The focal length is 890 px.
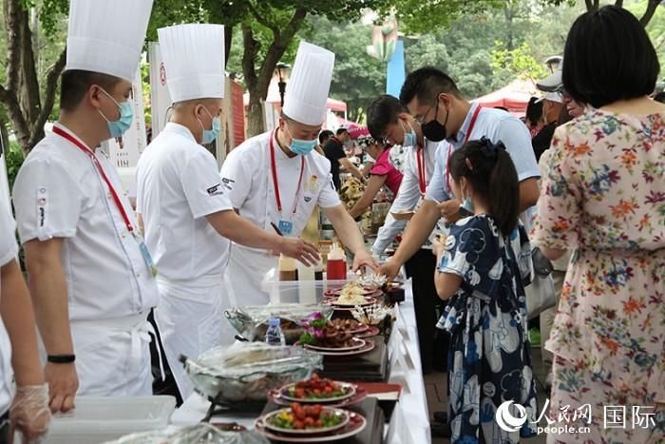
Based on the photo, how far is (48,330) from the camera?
2453 mm

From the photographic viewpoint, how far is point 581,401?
2676 mm

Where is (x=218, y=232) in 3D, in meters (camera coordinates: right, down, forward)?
(-0.47, 0.04, 3.68)

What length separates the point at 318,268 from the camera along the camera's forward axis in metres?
4.07

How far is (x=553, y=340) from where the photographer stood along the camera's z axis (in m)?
2.71

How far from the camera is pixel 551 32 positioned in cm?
6294

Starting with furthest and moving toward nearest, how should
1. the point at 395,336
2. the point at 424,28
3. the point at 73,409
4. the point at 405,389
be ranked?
1. the point at 424,28
2. the point at 395,336
3. the point at 405,389
4. the point at 73,409

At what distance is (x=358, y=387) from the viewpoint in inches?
90.0

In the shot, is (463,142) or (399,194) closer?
(463,142)

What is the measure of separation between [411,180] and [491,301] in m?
2.17

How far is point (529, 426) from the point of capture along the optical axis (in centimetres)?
372

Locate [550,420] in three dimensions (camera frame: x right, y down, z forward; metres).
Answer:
(0.70, 0.63, 2.84)

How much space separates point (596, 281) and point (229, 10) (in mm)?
9463

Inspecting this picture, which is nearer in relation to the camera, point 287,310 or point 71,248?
point 71,248

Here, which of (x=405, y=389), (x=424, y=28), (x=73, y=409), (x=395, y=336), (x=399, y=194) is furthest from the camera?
(x=424, y=28)

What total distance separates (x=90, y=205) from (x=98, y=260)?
166 mm

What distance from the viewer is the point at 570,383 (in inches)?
106

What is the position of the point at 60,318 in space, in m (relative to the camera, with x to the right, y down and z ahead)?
(-0.76, 0.27, 2.47)

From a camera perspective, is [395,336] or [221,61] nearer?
[395,336]

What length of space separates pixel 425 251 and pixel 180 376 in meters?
2.54

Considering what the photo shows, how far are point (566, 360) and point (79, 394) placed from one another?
1.47 m

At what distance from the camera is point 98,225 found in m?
2.65

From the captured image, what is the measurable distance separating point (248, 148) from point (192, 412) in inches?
88.0
